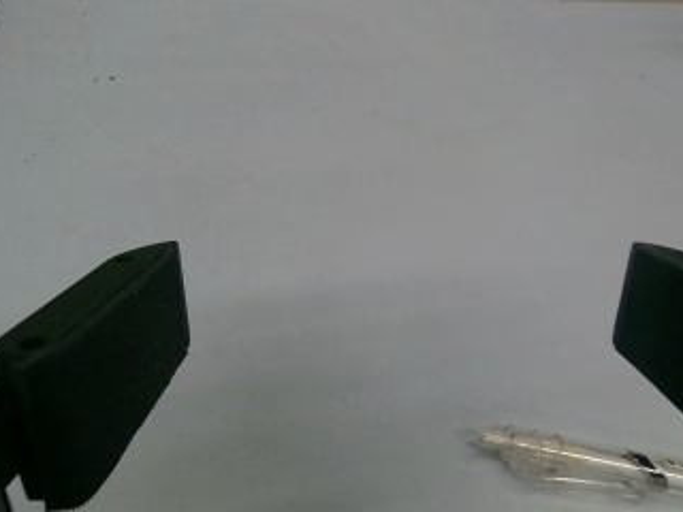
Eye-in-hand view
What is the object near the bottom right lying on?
It is lying on a plain, pale flat surface.

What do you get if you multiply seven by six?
Forty-two

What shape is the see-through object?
Long and thin

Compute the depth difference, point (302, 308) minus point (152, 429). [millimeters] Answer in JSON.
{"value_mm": 32}

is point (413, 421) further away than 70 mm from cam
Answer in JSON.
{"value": true}

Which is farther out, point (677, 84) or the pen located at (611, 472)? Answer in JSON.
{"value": "point (677, 84)"}

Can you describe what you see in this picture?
Two dark gripper fingers are spread apart above a pale surface, with a clear plastic pen lying at the lower right.

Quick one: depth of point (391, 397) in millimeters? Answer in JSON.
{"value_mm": 170}

